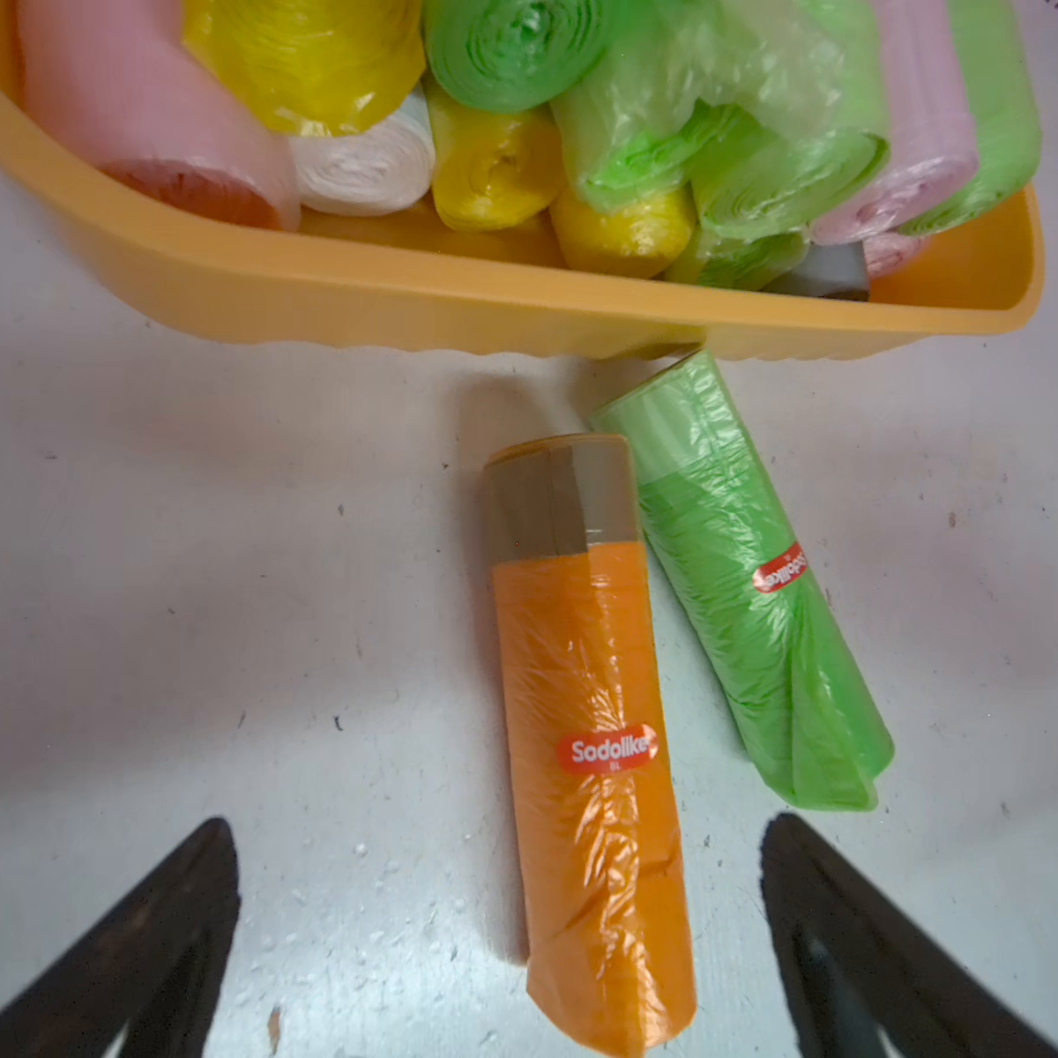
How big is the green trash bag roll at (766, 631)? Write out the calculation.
True size ~ 13.9 cm
Opposite edges: (648, 383), (851, 809)
Size in the image = sqrt((851 - 648)**2 + (809 - 383)**2) = 472 px
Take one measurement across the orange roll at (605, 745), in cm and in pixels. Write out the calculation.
True size ~ 4.3 cm
Opposite edges: (510, 754), (665, 740)
Size in the image = sqrt((665 - 510)**2 + (754 - 740)**2) = 156 px
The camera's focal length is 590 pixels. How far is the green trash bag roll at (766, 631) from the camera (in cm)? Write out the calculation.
Depth = focal length * true size / size in the image = 590 * 13.9 / 472 = 17.4 cm
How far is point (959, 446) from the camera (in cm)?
32.1
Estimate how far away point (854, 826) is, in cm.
24.6
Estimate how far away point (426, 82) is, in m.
0.16
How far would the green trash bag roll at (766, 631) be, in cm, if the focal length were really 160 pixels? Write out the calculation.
Depth = focal length * true size / size in the image = 160 * 13.9 / 472 = 4.7 cm
